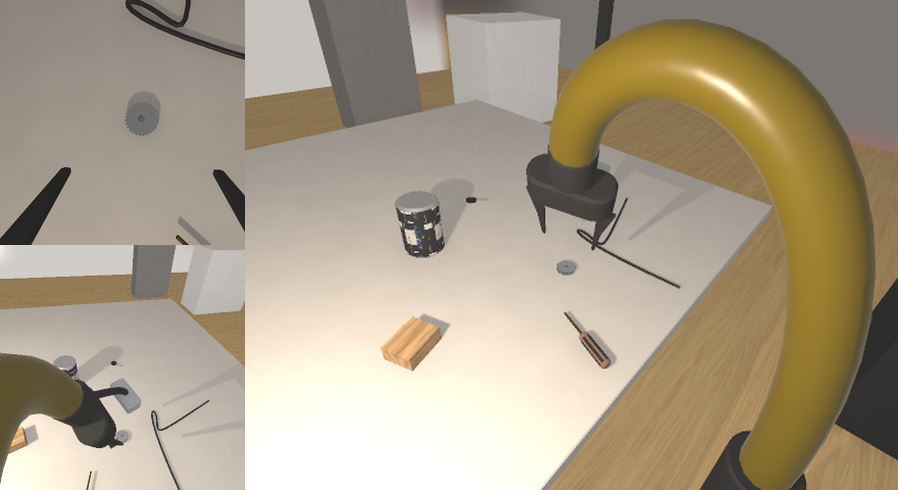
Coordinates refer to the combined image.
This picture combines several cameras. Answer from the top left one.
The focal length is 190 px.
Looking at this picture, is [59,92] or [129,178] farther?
[59,92]

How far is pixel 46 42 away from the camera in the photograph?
0.781ft

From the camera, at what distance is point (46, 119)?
23.2 centimetres

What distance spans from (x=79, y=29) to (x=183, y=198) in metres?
0.229

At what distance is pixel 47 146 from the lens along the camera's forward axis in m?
0.230

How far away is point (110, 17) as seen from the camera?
0.223 m

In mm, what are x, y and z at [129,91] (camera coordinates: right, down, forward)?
(8, -35, 213)

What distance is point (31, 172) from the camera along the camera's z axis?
9.17 inches

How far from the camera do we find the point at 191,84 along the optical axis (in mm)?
199

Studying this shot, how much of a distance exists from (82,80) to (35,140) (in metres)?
0.092

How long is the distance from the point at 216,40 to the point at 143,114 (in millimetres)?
114

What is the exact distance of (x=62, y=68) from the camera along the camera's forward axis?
0.761 ft

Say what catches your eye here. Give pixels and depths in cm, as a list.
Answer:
- gear (136, 115): 20.2 cm

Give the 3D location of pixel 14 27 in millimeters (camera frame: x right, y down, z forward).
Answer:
(-137, -122, 249)

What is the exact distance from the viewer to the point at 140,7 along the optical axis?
0.215m

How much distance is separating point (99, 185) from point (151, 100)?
4.41 inches
